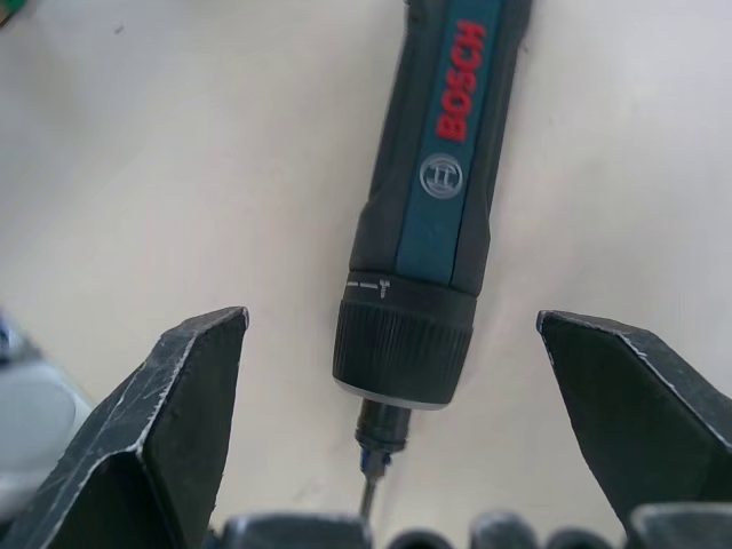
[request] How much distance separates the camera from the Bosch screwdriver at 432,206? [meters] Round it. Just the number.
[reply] 0.12
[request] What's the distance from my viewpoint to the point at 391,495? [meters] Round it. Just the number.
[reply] 0.13
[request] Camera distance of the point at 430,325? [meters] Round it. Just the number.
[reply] 0.11
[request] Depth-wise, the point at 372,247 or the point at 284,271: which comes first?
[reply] point at 372,247
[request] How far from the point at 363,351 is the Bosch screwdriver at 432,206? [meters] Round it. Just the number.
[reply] 0.04
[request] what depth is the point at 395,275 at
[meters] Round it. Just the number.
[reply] 0.11
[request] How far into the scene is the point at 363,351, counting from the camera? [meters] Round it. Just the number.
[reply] 0.12
